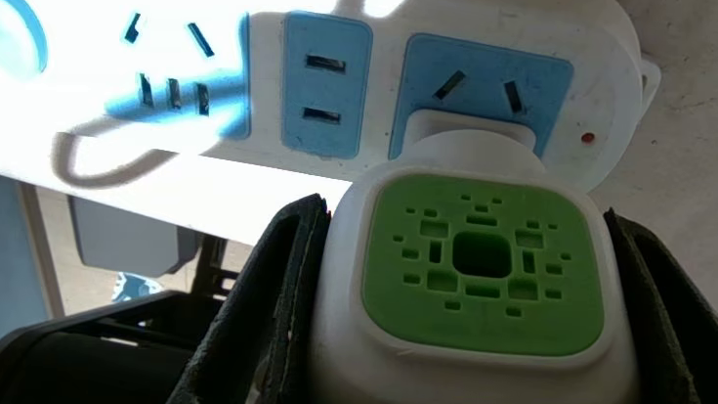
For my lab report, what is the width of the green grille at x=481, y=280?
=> 3.3 cm
